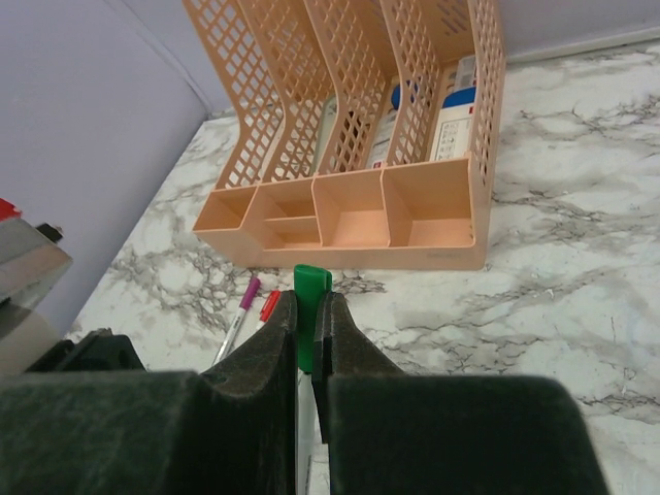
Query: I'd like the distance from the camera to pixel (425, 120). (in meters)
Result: around 0.493 meters
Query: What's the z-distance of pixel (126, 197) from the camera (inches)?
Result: around 30.3 inches
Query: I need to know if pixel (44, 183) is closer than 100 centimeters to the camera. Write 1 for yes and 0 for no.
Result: 1
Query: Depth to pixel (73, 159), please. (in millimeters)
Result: around 692 millimeters
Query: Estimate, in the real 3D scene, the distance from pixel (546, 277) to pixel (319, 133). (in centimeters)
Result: around 32.7 centimeters
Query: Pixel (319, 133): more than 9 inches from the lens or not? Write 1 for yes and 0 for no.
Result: 1
